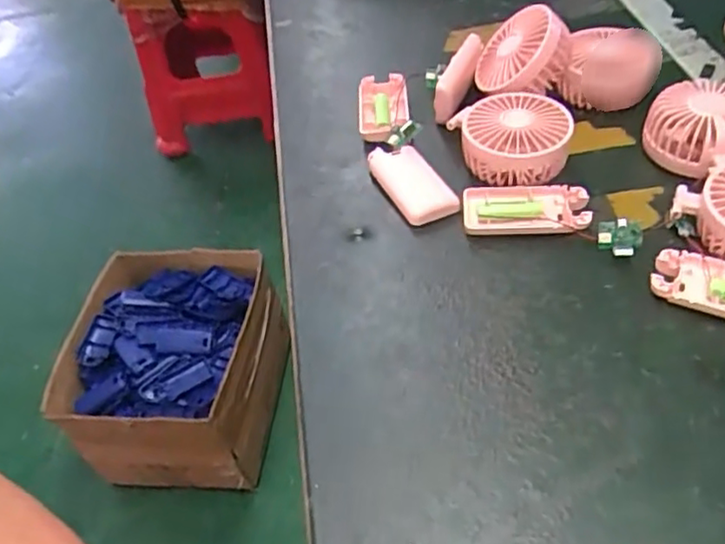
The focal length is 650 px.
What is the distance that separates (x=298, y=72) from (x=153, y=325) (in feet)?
1.89

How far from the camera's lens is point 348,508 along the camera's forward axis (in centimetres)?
36.4

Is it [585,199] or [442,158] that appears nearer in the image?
[585,199]

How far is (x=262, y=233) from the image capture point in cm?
151.6

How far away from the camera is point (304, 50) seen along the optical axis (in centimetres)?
71.5

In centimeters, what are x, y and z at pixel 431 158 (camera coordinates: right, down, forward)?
(6.0, -9.9, 57.1)

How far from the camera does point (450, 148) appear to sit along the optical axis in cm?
57.1

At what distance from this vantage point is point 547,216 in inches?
19.37

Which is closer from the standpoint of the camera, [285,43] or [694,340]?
[694,340]

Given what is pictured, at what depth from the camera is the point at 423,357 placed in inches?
16.67

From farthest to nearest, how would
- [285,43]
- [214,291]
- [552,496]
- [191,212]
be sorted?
[191,212] → [214,291] → [285,43] → [552,496]

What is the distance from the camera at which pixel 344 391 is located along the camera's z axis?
418mm

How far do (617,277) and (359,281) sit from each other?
18.3 centimetres

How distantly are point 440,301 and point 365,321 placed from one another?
0.05 m

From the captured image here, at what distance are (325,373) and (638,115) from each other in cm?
36.6

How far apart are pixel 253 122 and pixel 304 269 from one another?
1306mm

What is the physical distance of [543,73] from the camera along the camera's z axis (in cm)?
55.8

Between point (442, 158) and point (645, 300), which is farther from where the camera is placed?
point (442, 158)

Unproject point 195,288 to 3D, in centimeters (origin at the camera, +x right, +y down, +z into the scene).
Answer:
(-29.4, 2.8, 117.5)

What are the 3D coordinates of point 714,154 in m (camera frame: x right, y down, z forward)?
(0.272, -0.091, 0.491)

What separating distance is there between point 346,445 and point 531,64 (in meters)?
0.35

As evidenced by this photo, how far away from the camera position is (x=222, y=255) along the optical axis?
1196 millimetres

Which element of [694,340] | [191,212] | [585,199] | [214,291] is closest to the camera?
[694,340]
